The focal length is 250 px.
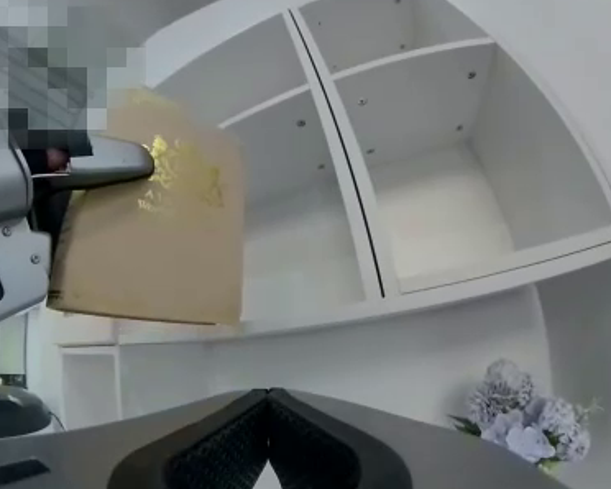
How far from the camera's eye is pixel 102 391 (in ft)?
1.403

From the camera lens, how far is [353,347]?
1.406ft

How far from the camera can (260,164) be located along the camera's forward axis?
18.55 inches

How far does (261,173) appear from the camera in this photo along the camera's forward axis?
1.629ft

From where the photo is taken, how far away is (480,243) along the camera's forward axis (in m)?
0.424

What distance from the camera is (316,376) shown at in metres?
0.430

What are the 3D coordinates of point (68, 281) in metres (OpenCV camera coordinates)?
(-0.150, 0.021, 0.116)

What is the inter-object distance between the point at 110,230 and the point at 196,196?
0.090m

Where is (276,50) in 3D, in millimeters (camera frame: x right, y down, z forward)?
(-59, -479, 527)

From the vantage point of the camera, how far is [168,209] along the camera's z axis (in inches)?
7.65

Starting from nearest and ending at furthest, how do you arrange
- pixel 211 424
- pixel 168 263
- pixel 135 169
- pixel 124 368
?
pixel 211 424
pixel 135 169
pixel 168 263
pixel 124 368

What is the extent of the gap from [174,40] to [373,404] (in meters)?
2.014

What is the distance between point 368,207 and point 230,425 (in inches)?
9.08

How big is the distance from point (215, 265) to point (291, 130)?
0.285 meters

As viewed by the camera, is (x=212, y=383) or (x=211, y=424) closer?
(x=211, y=424)

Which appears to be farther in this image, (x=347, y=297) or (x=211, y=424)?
(x=347, y=297)

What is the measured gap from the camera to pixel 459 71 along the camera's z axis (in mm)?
321

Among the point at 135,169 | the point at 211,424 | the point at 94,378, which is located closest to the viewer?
the point at 211,424

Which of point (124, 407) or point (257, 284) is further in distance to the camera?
point (257, 284)

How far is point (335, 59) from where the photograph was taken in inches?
22.28

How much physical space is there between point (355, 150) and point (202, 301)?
233mm

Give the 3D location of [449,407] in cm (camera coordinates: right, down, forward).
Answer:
(25.2, 27.1, 34.7)

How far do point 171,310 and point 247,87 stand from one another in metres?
0.650
